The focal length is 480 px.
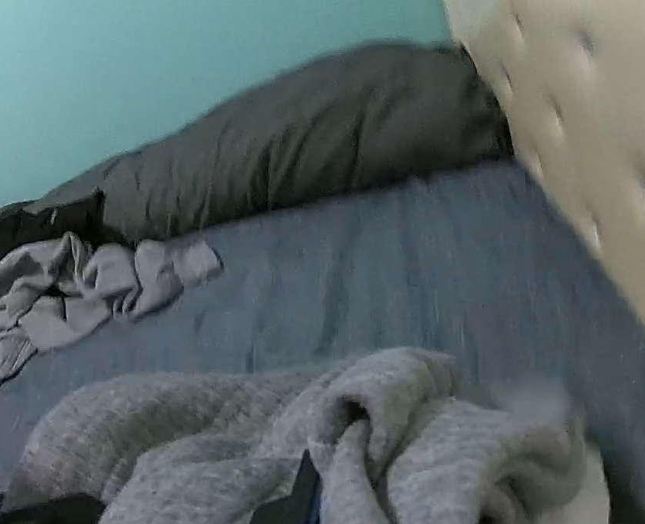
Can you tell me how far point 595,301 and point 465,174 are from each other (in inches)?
14.49

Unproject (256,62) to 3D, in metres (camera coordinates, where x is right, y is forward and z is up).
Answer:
(-0.170, 1.100, 0.499)

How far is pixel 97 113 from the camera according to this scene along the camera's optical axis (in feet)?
3.79

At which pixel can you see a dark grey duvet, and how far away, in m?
(247,147), 0.824 m

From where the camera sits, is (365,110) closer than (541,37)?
No

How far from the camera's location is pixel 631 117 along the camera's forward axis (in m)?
0.32

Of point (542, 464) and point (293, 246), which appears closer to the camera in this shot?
point (542, 464)

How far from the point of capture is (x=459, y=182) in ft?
2.38

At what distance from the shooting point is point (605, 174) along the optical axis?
0.40m

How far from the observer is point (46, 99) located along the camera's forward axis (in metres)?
1.12

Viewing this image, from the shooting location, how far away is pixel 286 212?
855 millimetres

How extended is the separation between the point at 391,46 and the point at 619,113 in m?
0.62

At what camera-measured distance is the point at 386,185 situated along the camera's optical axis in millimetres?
804

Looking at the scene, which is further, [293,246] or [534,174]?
[293,246]

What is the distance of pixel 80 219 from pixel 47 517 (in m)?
0.83

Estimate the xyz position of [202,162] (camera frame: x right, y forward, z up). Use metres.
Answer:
(-0.226, 0.861, 0.191)

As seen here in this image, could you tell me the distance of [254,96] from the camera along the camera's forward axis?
3.118ft

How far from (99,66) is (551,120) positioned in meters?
1.10

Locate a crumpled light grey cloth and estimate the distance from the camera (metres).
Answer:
(77, 286), 0.807 metres
